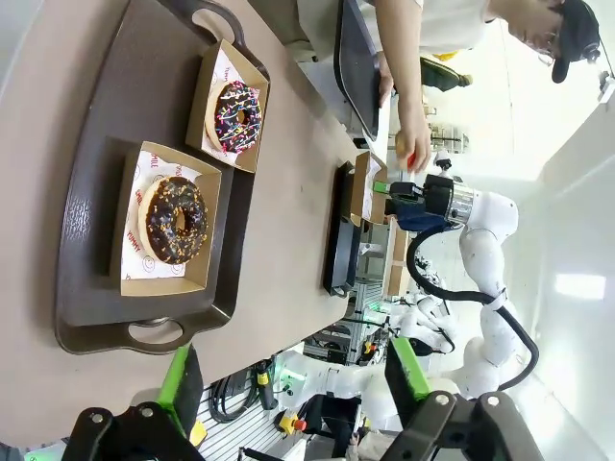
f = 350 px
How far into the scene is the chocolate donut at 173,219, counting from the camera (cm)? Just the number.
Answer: 33.5
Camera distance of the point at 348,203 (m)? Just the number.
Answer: 1.016
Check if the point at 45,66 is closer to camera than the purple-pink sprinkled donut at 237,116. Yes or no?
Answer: yes
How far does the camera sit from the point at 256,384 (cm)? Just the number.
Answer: 95.7
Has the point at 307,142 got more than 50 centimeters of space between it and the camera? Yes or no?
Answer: yes
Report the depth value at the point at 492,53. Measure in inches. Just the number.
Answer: 157.5
